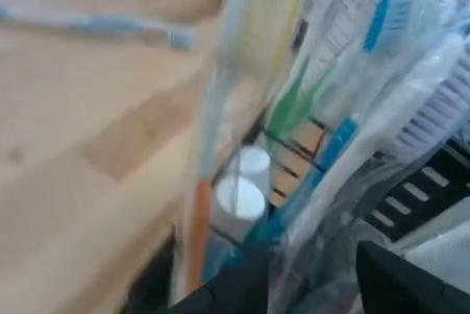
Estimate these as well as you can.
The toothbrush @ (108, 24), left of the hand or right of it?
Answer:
Left
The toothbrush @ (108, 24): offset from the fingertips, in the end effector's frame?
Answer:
Left by 18.4 cm, up by 9.7 cm, forward by 26.6 cm
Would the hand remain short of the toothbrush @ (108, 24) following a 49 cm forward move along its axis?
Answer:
No
